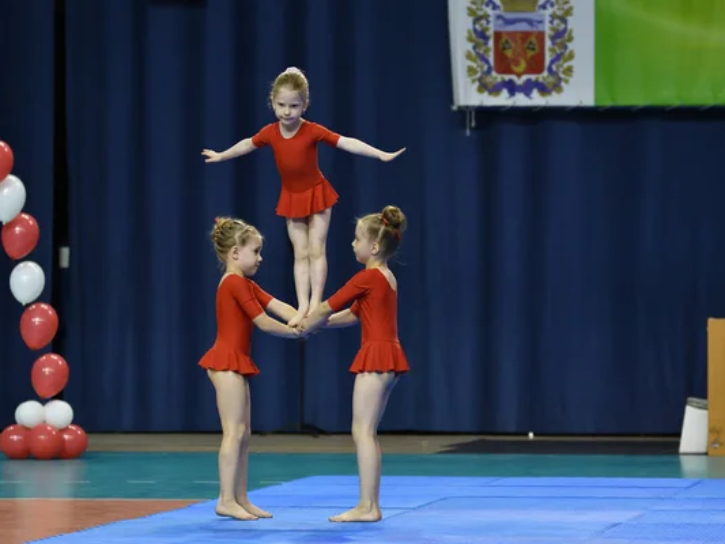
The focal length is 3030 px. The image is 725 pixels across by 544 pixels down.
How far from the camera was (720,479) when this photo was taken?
16.1 metres

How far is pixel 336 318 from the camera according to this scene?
12.3 meters

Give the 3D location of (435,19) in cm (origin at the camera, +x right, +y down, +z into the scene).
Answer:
(53, -183, 2196)

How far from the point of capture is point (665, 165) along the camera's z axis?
21543 millimetres

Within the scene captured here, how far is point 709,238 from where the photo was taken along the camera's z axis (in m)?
21.4

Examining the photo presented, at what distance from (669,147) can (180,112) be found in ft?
11.9

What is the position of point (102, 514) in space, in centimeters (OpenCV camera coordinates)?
(-114, 107, 1331)

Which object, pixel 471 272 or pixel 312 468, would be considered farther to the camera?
pixel 471 272

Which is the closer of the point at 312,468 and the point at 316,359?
the point at 312,468

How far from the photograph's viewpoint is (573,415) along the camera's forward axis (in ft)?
71.4

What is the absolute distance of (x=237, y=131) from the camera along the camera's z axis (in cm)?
2226

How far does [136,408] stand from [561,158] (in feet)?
12.1

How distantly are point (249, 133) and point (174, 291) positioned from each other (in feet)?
4.27

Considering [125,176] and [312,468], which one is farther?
[125,176]

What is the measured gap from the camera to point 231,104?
22261 mm

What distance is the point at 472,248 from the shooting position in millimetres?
21848

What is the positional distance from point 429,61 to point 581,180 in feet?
4.65

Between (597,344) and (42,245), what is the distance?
166 inches

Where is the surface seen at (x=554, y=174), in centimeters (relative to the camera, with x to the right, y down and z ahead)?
(137, -70, 2173)

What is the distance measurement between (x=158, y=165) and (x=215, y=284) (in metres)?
0.98

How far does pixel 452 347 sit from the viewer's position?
21926mm
